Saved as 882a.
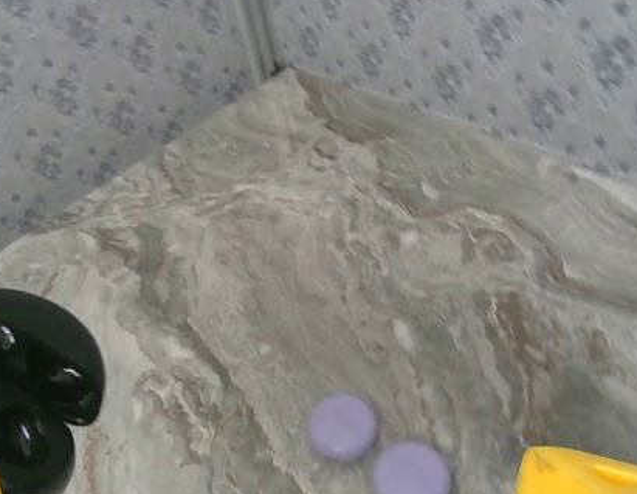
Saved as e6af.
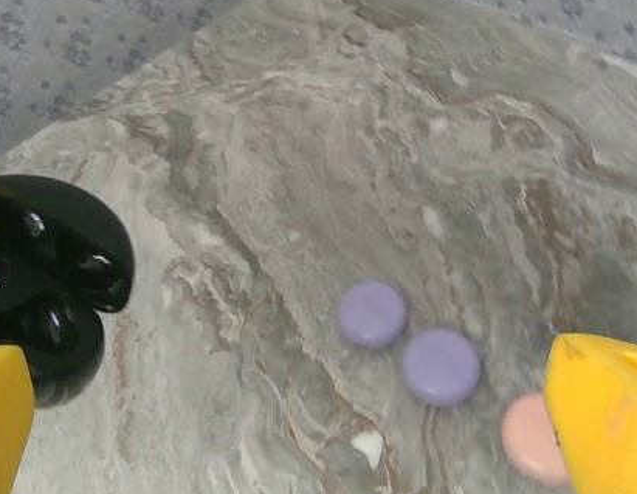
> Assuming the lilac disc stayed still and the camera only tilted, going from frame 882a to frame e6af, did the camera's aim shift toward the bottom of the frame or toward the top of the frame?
toward the bottom of the frame
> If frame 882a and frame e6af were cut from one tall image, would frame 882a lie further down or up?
up
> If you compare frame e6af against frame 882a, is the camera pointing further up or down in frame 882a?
up
